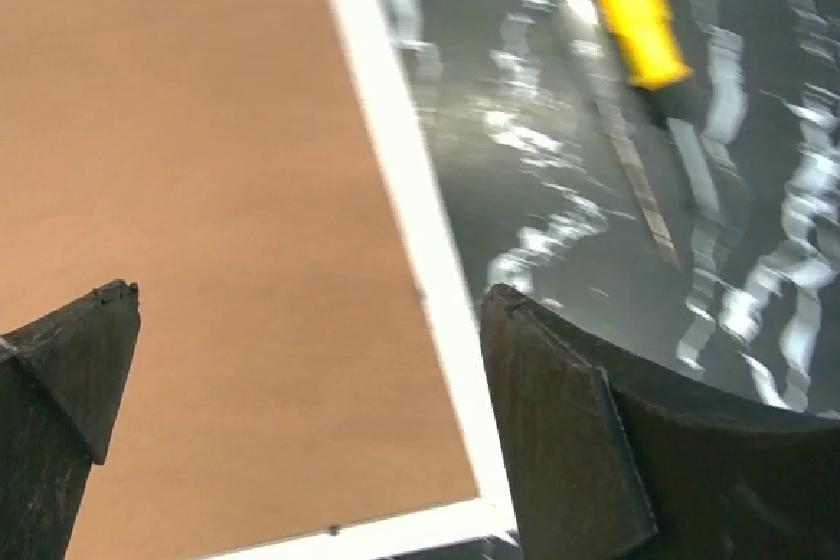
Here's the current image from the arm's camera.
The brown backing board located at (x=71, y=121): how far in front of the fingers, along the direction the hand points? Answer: 150 mm
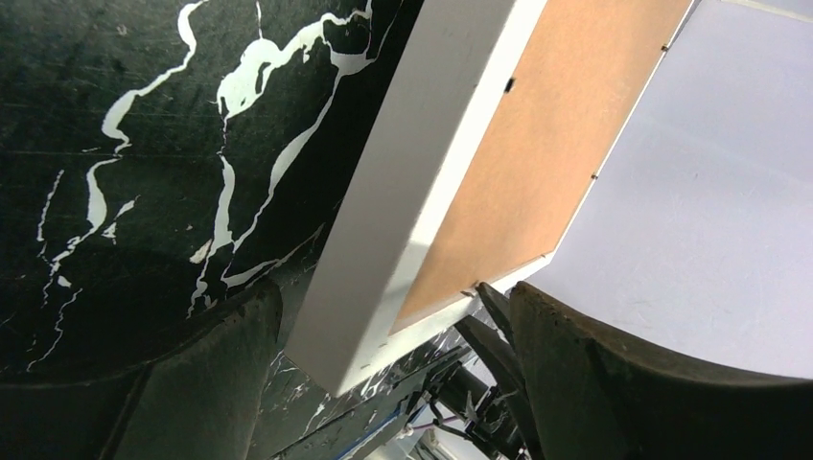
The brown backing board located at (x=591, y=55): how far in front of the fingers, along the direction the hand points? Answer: 134 mm
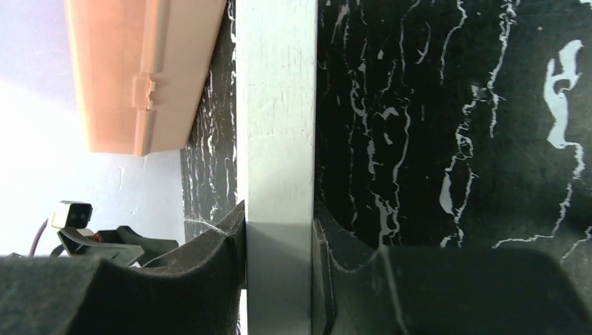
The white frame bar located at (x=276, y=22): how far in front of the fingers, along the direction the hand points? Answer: 14 mm
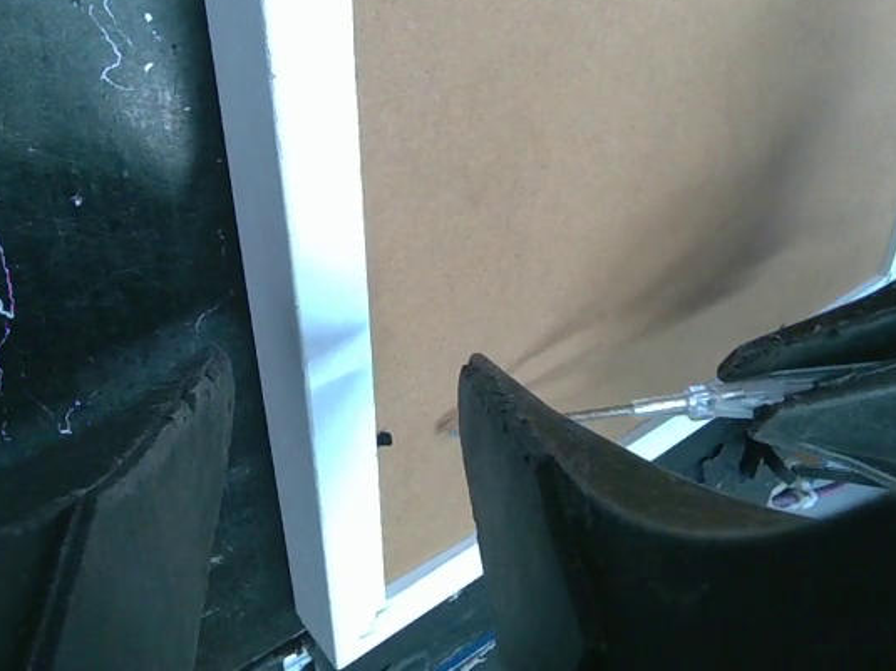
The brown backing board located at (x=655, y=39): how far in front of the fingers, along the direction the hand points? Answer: 87 mm
